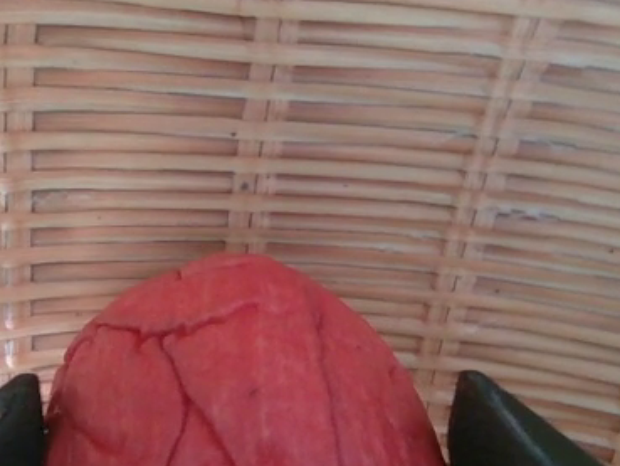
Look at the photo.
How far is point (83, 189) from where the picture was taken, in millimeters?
98 mm
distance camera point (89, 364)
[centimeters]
8.8 cm
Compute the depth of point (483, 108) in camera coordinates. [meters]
0.102 m
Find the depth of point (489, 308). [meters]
0.122 m
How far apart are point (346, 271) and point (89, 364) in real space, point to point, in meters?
0.047 m
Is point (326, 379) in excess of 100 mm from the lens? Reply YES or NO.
NO
